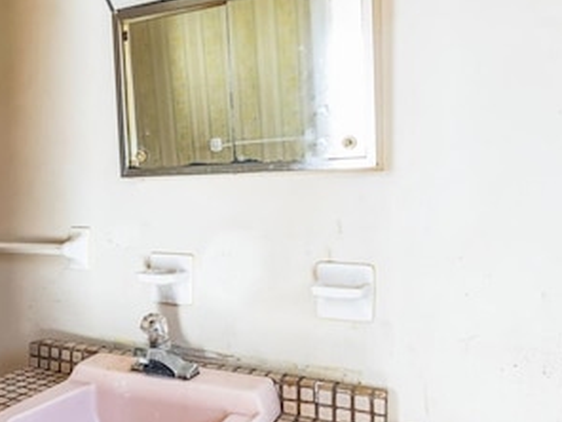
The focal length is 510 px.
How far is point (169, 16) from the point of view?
106cm

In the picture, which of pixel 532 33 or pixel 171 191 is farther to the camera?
pixel 171 191

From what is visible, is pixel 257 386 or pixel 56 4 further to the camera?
pixel 56 4

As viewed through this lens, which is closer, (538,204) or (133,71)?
(538,204)

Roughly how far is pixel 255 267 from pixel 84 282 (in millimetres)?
440

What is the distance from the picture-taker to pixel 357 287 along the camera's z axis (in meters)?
0.96

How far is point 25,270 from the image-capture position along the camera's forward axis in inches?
48.6

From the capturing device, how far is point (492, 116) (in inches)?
36.9

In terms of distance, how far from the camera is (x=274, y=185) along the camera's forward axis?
1.04 meters

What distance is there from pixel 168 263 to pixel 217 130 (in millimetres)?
308

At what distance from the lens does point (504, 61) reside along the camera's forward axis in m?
0.93

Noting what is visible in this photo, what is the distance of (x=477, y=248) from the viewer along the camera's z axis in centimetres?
95

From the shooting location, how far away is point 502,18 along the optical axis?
934 mm

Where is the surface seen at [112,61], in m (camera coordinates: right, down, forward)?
(-0.39, -0.35, 1.14)

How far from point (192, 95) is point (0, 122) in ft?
1.94

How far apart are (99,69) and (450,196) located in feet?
2.62

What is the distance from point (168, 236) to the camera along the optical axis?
111cm

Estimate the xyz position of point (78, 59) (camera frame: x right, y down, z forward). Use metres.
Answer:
(-0.49, -0.37, 1.17)

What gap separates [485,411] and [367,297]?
25 centimetres

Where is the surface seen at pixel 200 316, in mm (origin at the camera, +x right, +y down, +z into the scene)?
(-180, 226, 1094)

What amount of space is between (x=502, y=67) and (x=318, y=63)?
0.29m
